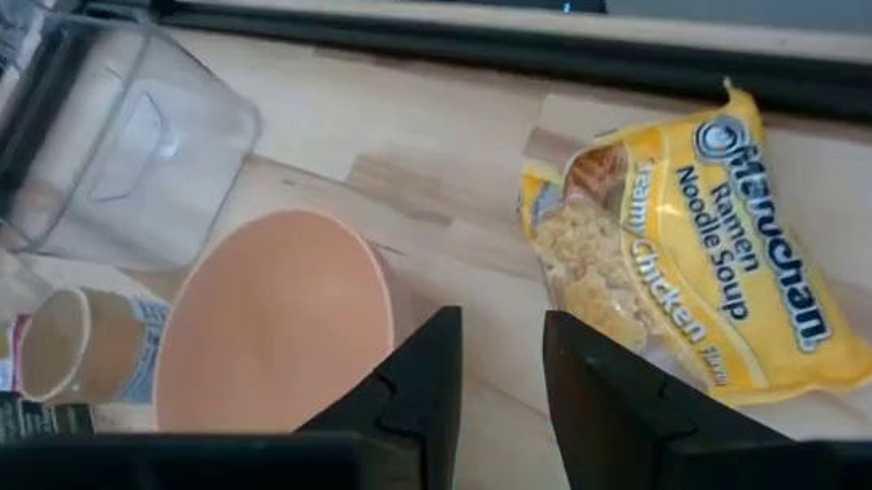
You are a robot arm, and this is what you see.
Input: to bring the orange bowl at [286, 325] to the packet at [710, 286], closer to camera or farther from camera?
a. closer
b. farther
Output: a.
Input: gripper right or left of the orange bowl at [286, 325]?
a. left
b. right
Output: b.
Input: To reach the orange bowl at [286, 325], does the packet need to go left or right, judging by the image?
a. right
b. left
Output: b.
